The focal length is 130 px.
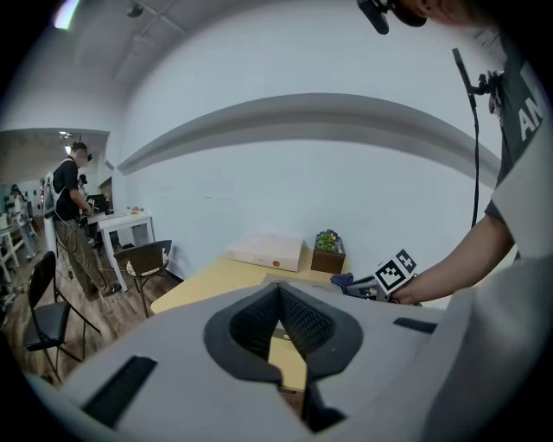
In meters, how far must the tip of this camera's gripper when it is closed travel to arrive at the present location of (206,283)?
0.421

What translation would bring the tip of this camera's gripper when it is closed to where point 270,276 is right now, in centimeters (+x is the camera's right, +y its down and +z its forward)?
(-3.2, 12.3, 28.7)

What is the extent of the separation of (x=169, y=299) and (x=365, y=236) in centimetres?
85.5

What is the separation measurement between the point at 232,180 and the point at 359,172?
69.4 centimetres

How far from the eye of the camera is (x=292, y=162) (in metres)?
0.627

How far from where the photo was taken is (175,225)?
1013 mm

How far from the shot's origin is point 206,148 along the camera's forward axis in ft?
2.468

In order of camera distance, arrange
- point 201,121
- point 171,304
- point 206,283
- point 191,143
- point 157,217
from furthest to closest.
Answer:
point 157,217
point 191,143
point 201,121
point 206,283
point 171,304

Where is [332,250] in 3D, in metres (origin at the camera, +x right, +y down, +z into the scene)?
(0.214, 0.116, 0.484)

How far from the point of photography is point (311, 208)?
0.653m

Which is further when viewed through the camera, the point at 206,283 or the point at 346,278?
the point at 206,283

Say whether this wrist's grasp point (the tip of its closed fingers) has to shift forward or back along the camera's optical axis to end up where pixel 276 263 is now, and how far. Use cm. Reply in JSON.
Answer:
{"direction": "forward", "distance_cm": 39.1}

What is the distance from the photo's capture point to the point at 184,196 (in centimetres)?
90.4

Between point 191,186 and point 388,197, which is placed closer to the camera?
point 388,197

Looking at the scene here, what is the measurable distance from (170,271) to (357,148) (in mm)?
2032

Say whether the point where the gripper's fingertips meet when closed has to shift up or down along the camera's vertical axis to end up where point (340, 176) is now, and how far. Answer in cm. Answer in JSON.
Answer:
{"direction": "up", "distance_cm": 27.0}

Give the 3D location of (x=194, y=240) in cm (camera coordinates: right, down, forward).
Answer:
(-68.0, 15.7, 96.5)

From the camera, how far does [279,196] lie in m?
0.688

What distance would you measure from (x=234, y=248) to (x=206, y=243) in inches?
20.87

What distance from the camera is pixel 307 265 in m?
0.552

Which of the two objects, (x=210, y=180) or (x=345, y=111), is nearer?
(x=345, y=111)

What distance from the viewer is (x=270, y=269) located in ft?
1.672

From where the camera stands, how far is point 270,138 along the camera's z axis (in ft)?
2.061

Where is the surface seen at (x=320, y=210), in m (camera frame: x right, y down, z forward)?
(0.215, -0.057, 0.642)

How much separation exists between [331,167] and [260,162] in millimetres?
371

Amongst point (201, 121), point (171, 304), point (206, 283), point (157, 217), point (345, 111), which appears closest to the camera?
point (171, 304)

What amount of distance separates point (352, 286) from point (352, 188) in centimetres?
45.1
